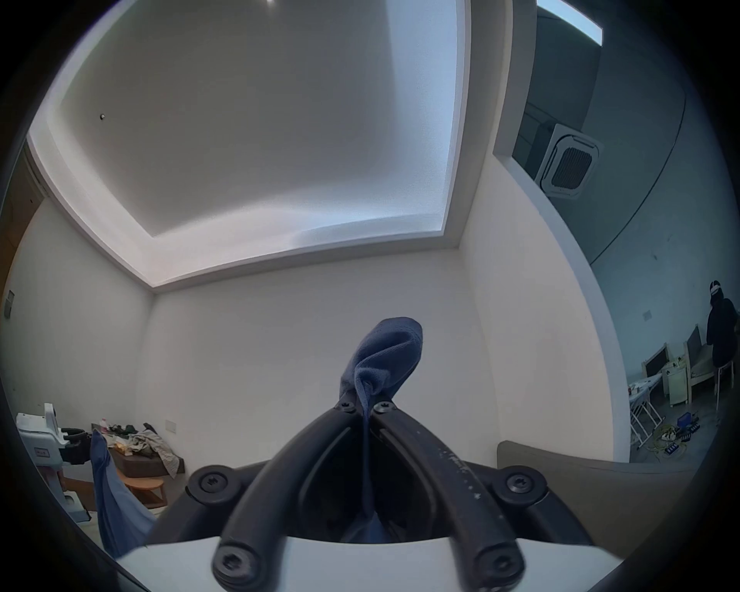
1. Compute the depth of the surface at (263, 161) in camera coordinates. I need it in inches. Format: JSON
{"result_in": 45}
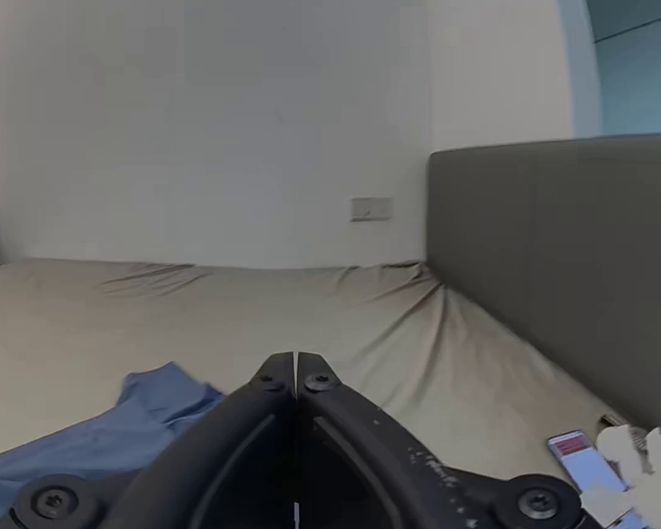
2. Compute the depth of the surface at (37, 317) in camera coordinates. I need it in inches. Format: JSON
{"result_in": 32}
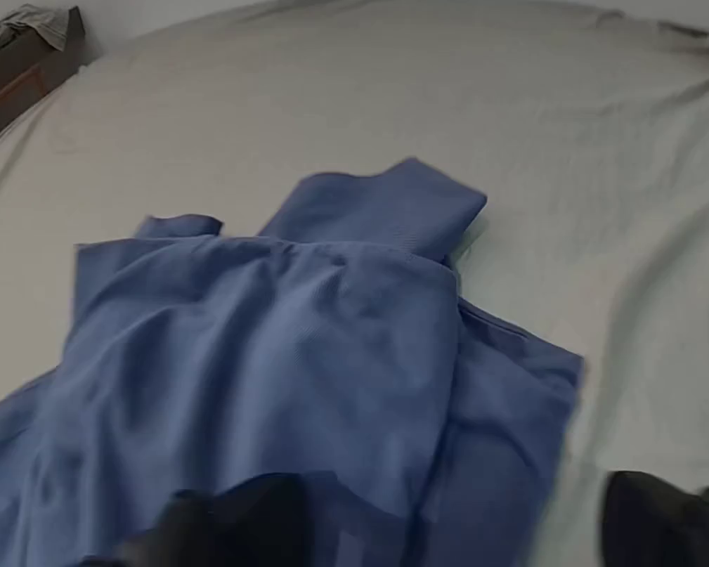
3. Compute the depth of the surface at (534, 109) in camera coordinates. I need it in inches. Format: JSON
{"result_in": 13}
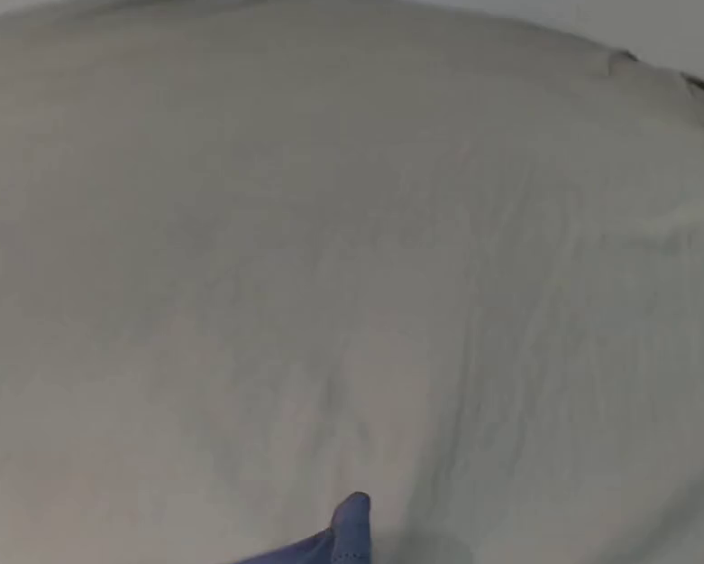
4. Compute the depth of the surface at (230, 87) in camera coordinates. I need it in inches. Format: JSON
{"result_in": 16}
